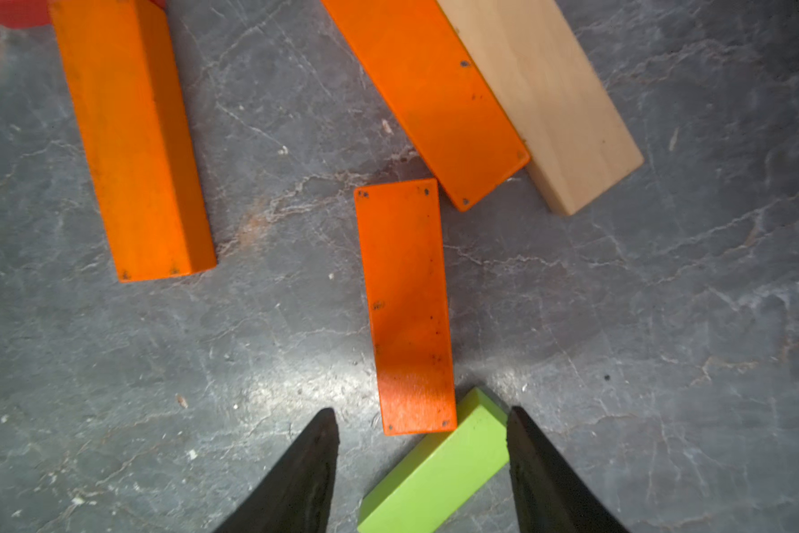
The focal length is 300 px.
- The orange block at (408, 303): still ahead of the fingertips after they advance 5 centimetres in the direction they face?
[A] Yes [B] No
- [B] No
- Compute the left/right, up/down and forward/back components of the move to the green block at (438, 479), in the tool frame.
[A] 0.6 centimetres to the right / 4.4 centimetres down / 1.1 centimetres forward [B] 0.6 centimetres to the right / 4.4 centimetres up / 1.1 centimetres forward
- [A] 0.6 centimetres to the right / 4.4 centimetres down / 1.1 centimetres forward
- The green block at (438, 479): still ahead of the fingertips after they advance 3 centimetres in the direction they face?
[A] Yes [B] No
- [B] No
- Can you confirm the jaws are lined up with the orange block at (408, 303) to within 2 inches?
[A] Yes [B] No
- [A] Yes
